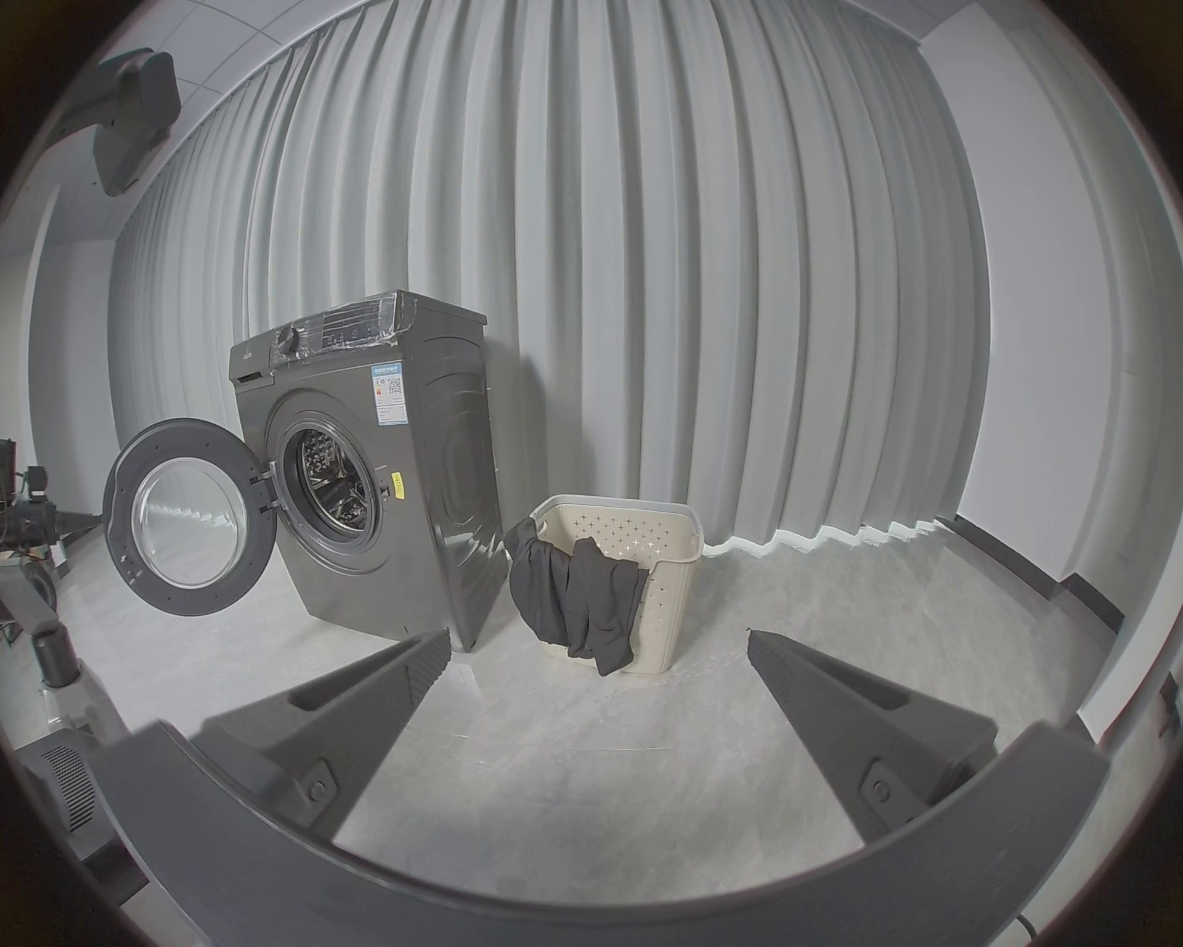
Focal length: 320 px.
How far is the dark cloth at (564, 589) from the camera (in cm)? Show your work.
Physical span: about 27.0 cm
Opposite edges: (512, 560), (632, 626)
Span in pixels = sqrt((632 - 512)^2 + (626 - 560)^2) = 137 px
Depth = focal length * physical span / span in pixels = 320 * 27.0 / 137 = 63.1 cm
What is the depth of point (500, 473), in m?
1.113
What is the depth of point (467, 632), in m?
0.727
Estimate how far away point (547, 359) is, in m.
0.976
